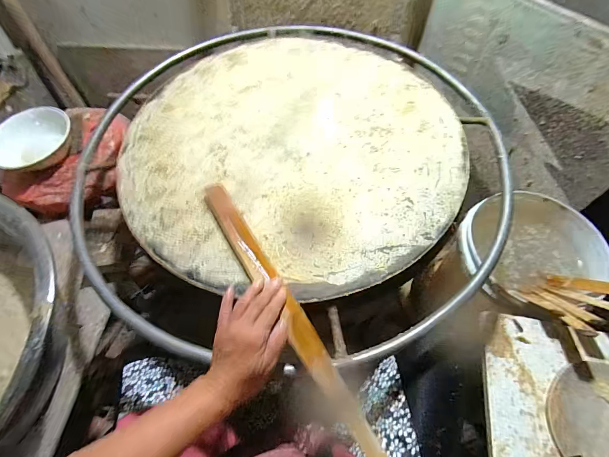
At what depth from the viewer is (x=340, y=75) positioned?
0.697 m

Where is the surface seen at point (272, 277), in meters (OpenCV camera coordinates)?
(-0.047, 0.071, 0.471)

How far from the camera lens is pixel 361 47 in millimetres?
755

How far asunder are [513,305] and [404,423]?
0.355 m

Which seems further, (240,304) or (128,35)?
(128,35)

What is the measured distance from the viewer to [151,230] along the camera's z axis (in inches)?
20.59

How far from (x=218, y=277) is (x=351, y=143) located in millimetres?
336

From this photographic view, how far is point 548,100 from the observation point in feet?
2.452

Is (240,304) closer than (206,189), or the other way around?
(240,304)

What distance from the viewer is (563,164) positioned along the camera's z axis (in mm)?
780

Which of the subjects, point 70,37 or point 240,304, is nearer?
point 240,304

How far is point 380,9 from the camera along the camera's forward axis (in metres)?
0.901

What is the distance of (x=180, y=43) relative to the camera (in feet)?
3.426

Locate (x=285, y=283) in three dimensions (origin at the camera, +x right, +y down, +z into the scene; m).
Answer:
(-0.027, 0.079, 0.463)

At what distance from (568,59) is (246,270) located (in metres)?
0.783

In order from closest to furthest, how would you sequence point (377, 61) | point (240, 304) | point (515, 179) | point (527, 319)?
point (240, 304), point (527, 319), point (377, 61), point (515, 179)

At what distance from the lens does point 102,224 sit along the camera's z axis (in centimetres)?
71.8

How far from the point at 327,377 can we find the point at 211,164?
15.86 inches

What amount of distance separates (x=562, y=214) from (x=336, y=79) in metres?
0.610

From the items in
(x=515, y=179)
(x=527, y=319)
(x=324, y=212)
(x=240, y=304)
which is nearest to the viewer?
(x=240, y=304)

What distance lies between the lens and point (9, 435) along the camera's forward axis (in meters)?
0.503

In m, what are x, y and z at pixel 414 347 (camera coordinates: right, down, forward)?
(0.170, 0.184, 0.501)

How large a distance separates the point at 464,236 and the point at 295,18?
0.754 metres
